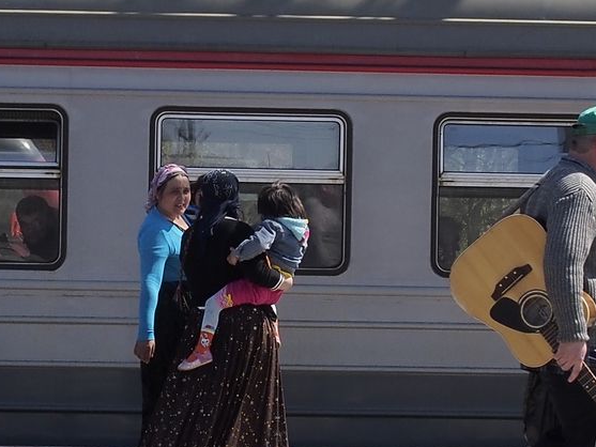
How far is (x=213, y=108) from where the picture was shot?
8676 millimetres

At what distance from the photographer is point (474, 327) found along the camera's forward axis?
29.0 feet

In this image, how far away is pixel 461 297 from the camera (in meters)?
6.15

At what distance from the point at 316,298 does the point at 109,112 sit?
5.42 ft

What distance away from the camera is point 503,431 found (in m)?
8.86

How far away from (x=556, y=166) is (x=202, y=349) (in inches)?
84.8

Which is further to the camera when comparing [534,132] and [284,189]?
[534,132]

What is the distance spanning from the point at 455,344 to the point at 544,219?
2886mm

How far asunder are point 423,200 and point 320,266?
73 cm

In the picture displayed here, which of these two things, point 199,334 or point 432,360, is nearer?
point 199,334

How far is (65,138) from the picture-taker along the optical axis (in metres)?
8.61

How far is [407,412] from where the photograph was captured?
345 inches

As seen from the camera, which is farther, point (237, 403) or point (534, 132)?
point (534, 132)

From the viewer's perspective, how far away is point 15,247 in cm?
862

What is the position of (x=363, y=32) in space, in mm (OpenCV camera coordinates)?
(386, -1136, 8810)

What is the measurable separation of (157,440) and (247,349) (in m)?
0.65

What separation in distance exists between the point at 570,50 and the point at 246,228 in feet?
8.70

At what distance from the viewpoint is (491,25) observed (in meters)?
8.89

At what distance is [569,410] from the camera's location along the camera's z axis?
19.7ft

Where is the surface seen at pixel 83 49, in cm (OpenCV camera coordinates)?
(-127, -103, 865)

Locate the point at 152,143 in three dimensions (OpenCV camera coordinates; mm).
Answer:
(-863, -474, 8682)
